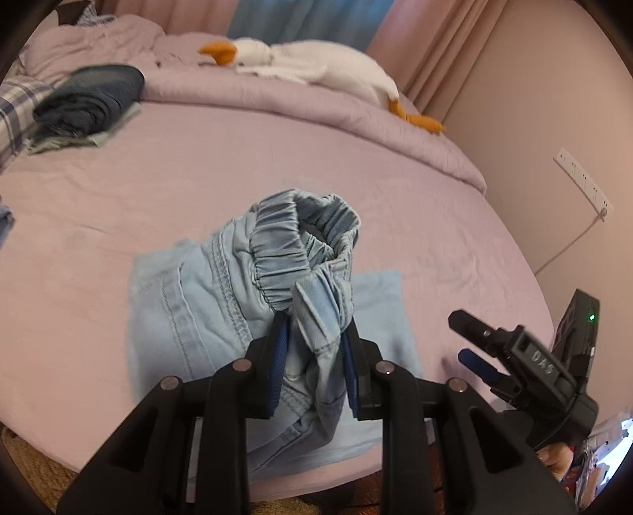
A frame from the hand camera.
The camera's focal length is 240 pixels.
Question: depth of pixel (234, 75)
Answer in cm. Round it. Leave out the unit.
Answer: 46

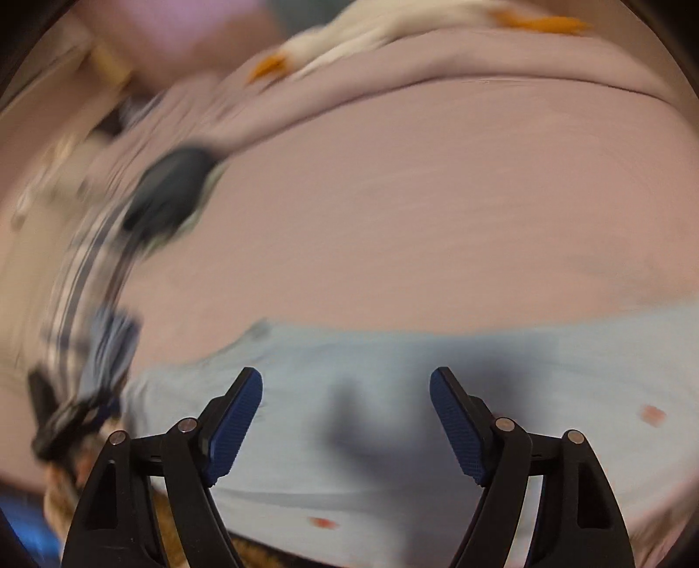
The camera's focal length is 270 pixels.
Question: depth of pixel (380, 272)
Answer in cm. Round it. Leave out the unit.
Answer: 23

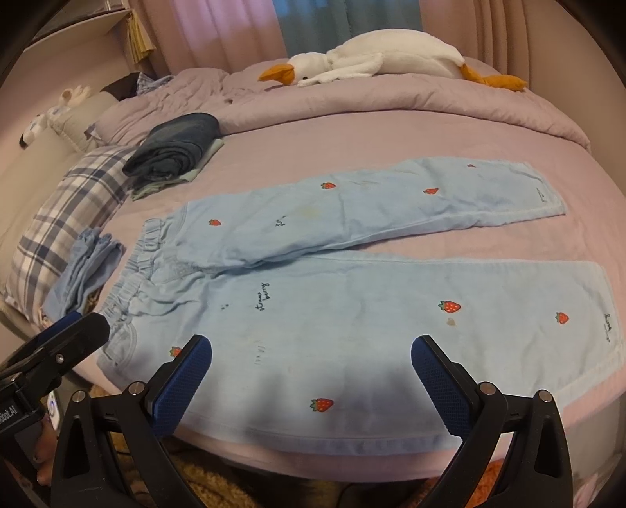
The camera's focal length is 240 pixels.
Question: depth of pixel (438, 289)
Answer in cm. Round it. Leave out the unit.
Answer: 21

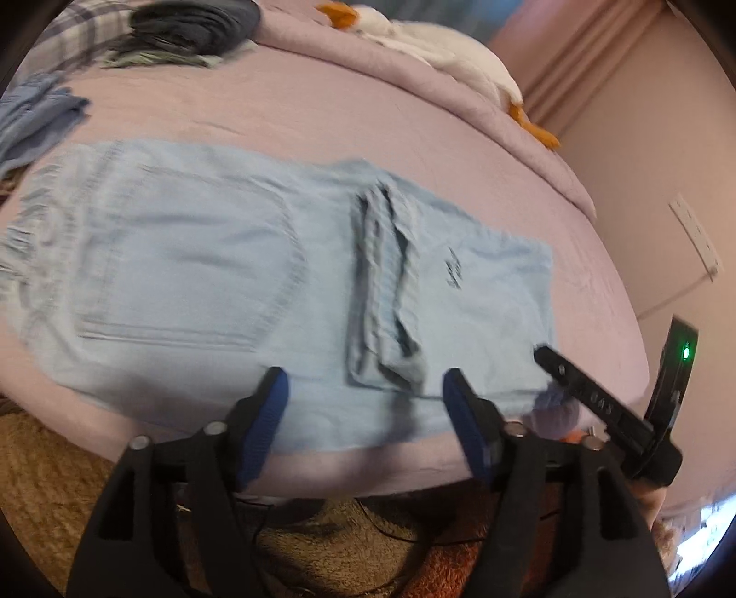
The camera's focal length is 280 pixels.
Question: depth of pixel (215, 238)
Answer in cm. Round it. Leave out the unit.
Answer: 13

